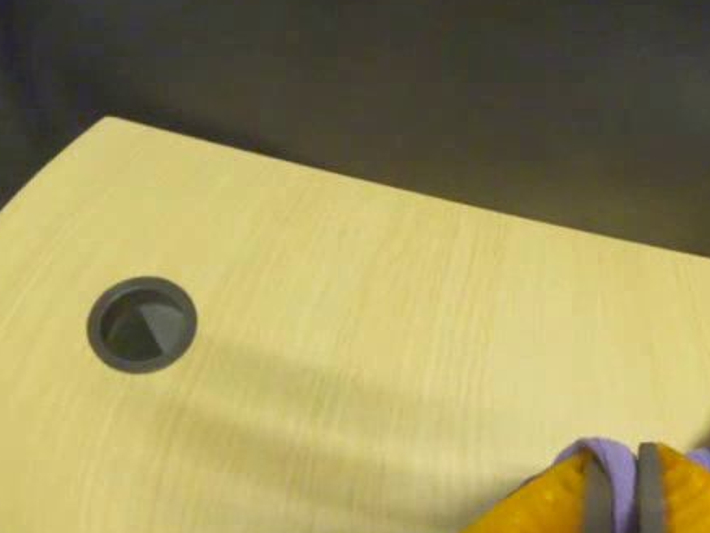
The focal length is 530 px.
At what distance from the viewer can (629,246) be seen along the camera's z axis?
0.934 feet

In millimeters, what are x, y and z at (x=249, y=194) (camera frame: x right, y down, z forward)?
(-66, -45, 309)

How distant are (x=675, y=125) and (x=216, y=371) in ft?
0.935

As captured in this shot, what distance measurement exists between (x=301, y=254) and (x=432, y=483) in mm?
143

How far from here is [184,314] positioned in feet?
0.801

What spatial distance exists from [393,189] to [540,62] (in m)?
0.122

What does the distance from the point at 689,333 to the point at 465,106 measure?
0.201 metres

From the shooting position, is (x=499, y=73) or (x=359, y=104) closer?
(x=499, y=73)

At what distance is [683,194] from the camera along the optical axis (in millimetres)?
273

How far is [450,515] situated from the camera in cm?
17.7

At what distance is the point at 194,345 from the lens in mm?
232

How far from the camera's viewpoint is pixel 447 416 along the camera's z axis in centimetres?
20.8

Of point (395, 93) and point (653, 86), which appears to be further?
point (395, 93)

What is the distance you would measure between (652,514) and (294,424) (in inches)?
5.69

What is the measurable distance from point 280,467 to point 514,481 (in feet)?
0.302

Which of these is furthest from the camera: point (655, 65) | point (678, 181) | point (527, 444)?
point (678, 181)

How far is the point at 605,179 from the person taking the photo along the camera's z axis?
29.1 cm

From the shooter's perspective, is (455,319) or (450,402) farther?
(455,319)

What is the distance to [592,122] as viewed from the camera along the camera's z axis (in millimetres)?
269

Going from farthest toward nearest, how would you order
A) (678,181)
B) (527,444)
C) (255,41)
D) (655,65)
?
(255,41) → (678,181) → (655,65) → (527,444)

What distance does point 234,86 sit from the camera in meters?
0.344

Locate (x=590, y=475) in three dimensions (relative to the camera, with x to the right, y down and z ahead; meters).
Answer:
(0.053, 0.063, 0.114)

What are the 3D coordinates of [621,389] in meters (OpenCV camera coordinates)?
(0.117, 0.068, 0.212)
